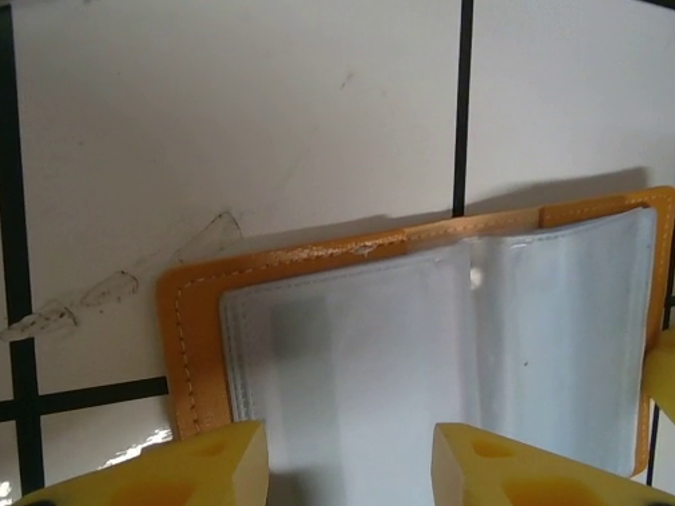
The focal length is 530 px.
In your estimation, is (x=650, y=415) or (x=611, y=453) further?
(x=650, y=415)

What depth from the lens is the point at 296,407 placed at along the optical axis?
0.12 metres

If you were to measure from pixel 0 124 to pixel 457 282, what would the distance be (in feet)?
0.33

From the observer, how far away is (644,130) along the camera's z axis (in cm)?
16.9

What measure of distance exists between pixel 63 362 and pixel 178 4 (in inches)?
2.77

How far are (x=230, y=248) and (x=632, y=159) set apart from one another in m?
0.13

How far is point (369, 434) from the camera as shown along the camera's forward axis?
0.402 feet

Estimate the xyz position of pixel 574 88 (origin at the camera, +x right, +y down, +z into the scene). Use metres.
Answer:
(0.068, -0.047, 0.151)

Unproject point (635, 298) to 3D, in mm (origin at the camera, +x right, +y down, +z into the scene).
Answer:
(92, 14, 160)

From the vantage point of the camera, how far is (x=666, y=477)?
203 millimetres

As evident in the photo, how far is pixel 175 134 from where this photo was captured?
0.10 meters

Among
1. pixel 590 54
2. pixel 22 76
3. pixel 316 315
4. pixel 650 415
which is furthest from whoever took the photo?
pixel 650 415

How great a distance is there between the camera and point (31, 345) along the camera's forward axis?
0.313 ft

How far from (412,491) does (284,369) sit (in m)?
0.05

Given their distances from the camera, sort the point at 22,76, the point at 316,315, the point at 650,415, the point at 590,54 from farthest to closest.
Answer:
the point at 650,415 > the point at 590,54 > the point at 316,315 > the point at 22,76

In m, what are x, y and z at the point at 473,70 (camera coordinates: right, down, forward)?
(0.035, -0.046, 0.134)

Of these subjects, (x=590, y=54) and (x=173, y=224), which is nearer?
(x=173, y=224)

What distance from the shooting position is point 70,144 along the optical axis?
0.09m

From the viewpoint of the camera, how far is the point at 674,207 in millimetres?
177

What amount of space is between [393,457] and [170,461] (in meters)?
0.07

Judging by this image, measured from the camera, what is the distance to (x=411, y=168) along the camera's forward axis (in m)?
0.13

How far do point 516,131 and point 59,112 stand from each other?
0.361ft
